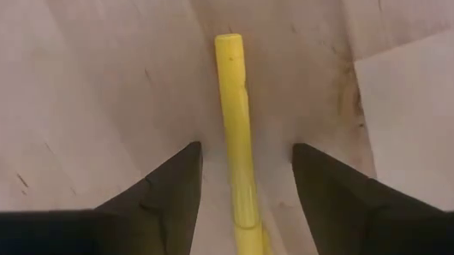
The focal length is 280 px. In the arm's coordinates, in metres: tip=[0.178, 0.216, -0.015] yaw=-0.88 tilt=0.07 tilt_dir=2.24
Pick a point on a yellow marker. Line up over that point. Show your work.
Yellow marker: pixel (236, 157)
Spot straight below the gripper: (251, 154)
Error right in the picture ≈ -0.006 m
Error up in the picture ≈ 0.002 m
Picture right, in the arm's axes = (cos(yaw), sin(yaw)) = (cos(-0.88), sin(-0.88)) = (0.637, -0.771)
Picture up, in the arm's axes = (-sin(yaw), cos(yaw)) = (0.771, 0.637)
Move = error right * picture right + error up * picture up = -0.006 * (0.637, -0.771) + 0.002 * (0.771, 0.637) = (-0.002, 0.006) m
Target = tip + move = (0.178, 0.216) + (-0.002, 0.006) = (0.176, 0.222) m
Distance to move = sqrt((-0.002)^2 + 0.006^2) = 0.006 m
Already lined up (within 0.02 m)? 0.006 < 0.02, so yes
